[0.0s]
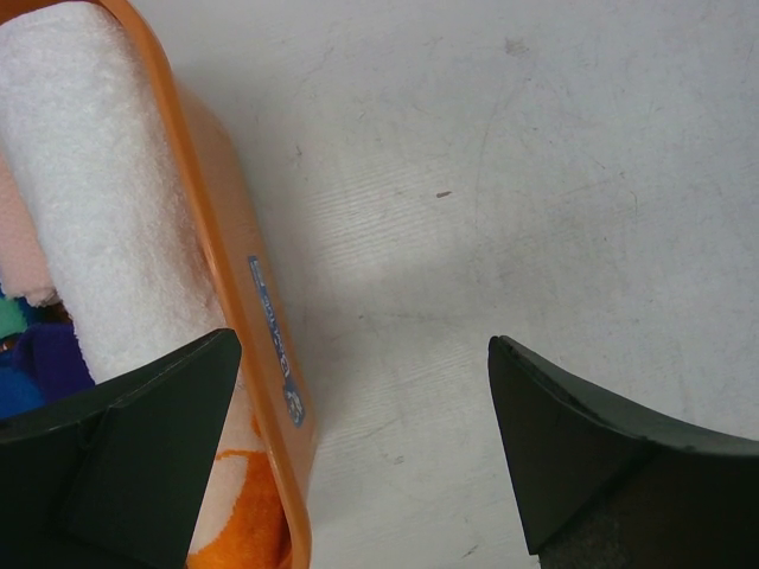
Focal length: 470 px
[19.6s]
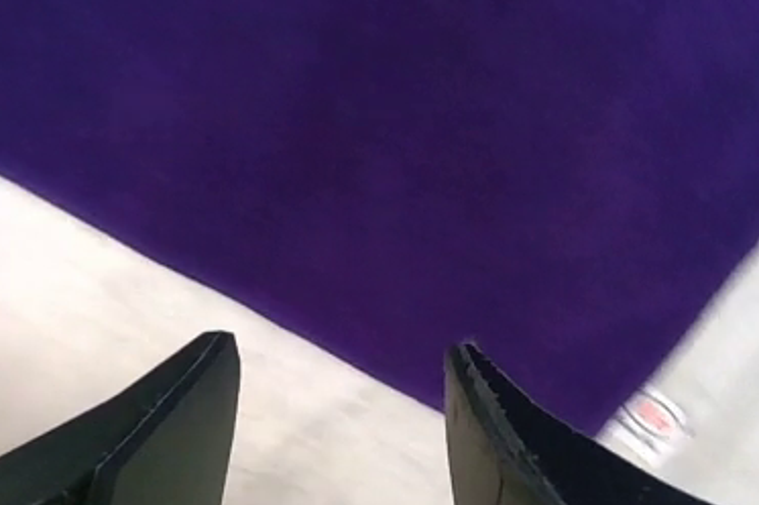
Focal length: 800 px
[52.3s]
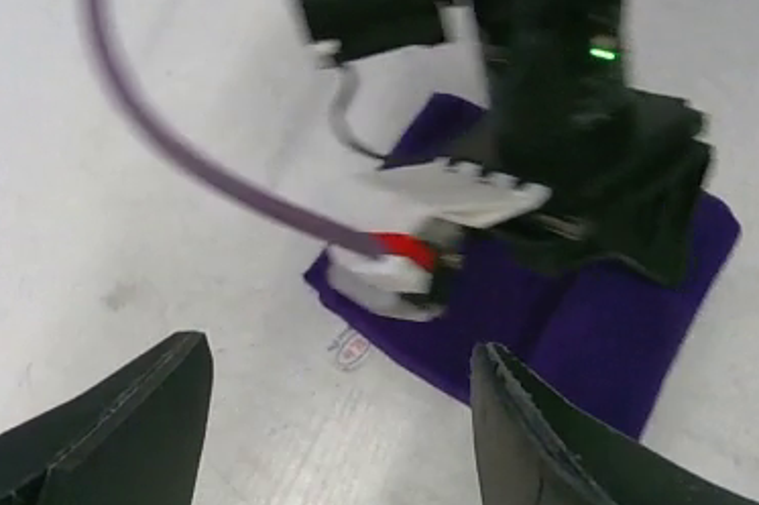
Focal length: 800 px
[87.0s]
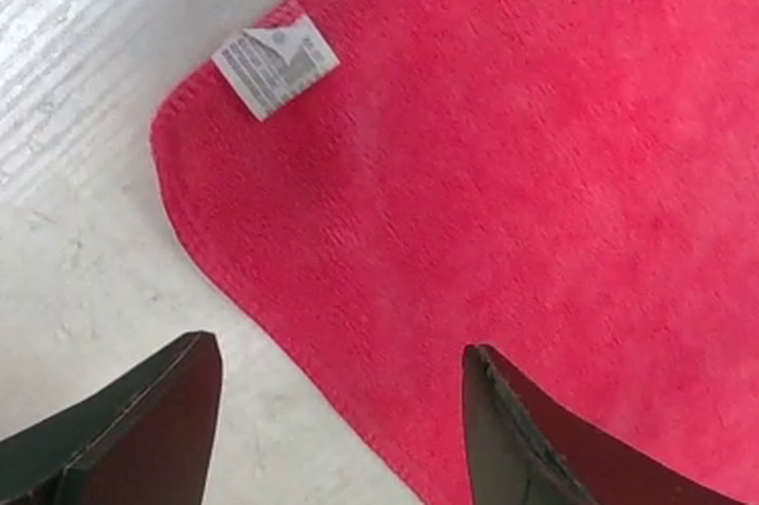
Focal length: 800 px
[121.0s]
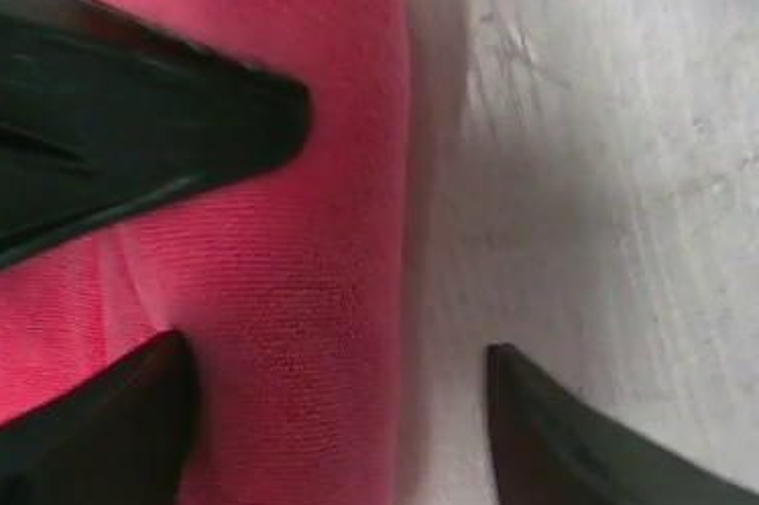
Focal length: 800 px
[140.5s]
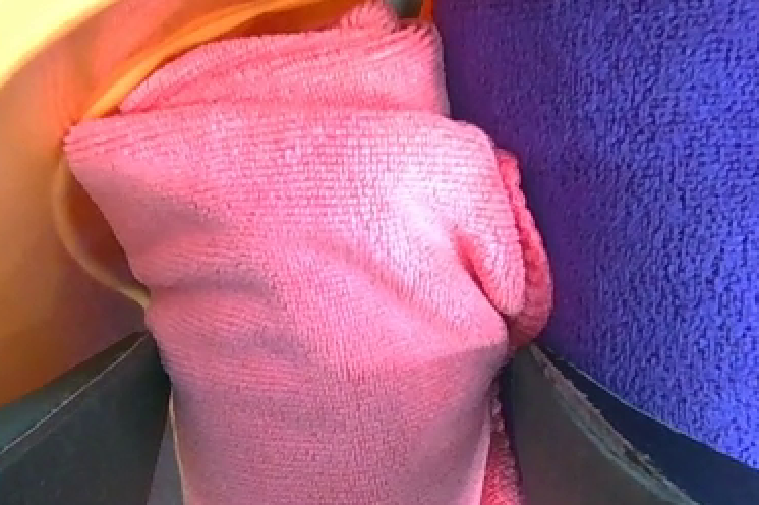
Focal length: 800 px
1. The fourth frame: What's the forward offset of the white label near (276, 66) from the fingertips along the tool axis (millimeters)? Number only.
81
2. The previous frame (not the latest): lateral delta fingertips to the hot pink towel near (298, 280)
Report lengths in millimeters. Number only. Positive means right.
-6
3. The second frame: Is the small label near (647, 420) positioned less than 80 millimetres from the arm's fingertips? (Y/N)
N
